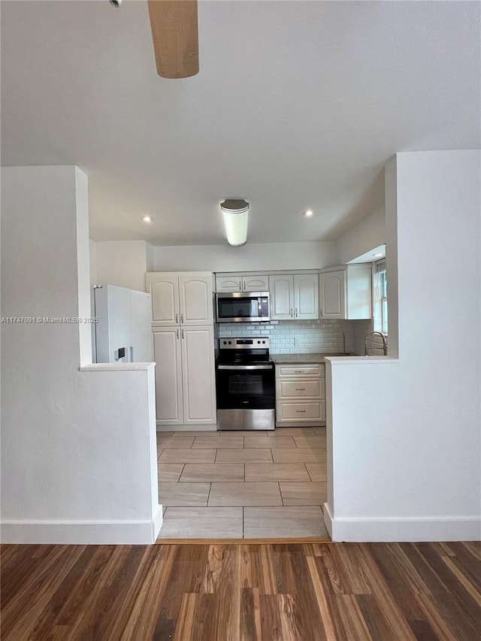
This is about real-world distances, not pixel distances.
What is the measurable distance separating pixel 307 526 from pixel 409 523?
61cm

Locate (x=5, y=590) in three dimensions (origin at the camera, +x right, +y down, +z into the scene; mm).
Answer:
(-1204, 1383, 1594)

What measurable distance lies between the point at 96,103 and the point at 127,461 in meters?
1.90

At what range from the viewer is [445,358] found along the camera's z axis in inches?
74.2

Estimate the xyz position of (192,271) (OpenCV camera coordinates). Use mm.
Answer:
(-604, -618, 3936)

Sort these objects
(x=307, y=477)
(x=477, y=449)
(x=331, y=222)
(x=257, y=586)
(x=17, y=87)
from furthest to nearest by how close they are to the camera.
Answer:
(x=331, y=222) → (x=307, y=477) → (x=477, y=449) → (x=257, y=586) → (x=17, y=87)

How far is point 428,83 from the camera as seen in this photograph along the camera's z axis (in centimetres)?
128

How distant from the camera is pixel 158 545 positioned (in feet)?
6.17

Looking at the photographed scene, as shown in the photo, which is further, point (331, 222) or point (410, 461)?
point (331, 222)

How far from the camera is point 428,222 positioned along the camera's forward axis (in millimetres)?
1875

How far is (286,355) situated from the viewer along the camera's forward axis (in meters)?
4.23

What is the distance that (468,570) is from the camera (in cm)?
164

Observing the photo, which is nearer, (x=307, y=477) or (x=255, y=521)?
(x=255, y=521)

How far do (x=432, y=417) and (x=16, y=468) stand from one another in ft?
8.41

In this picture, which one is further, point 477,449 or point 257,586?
point 477,449

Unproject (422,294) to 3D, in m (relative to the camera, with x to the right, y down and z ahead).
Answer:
(1.10, -0.15, 1.88)

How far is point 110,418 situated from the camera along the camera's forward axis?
6.31ft

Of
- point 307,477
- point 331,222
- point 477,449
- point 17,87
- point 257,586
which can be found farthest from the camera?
point 331,222

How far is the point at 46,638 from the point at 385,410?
1.99m

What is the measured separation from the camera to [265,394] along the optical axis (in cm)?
378

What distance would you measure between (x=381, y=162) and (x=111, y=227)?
2473mm

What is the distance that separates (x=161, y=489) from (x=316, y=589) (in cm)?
137

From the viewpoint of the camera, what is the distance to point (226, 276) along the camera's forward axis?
4.10 m
